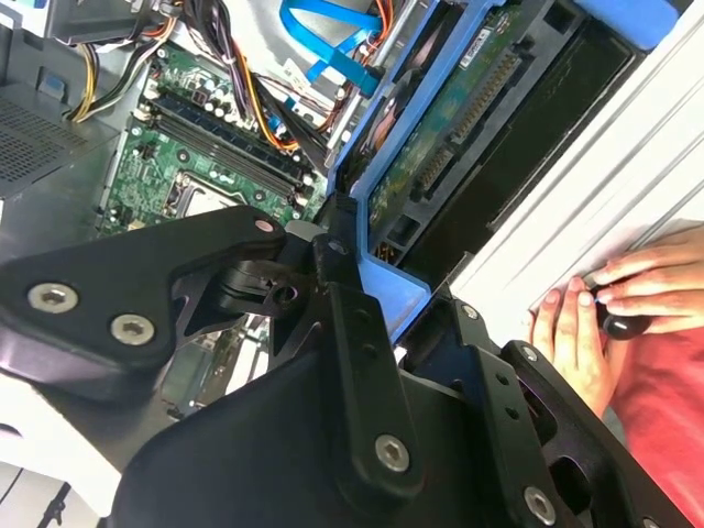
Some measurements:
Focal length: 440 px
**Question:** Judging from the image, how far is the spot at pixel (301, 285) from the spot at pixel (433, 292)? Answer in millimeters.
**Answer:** 42 mm

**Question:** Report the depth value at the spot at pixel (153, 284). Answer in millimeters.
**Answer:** 77 mm

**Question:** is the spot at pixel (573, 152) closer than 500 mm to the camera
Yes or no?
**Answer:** yes

